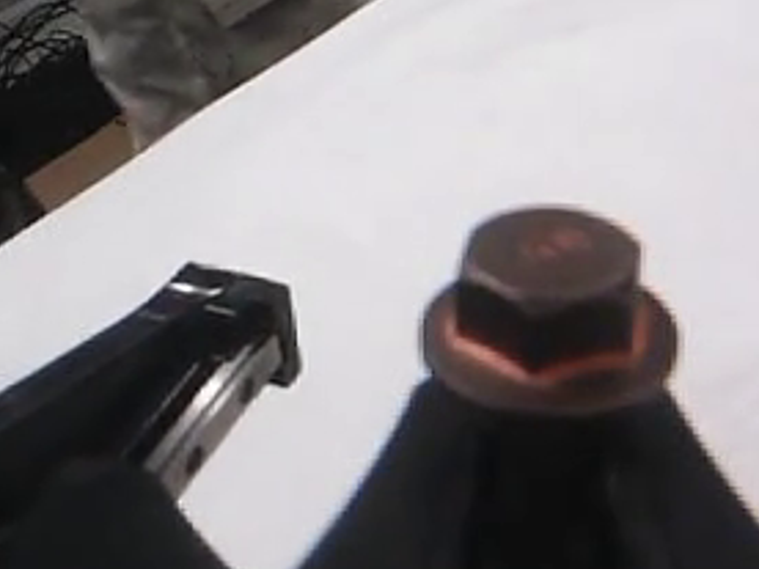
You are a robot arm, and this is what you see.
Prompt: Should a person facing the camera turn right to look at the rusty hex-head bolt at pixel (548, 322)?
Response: no

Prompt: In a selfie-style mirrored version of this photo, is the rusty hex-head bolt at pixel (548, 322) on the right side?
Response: no

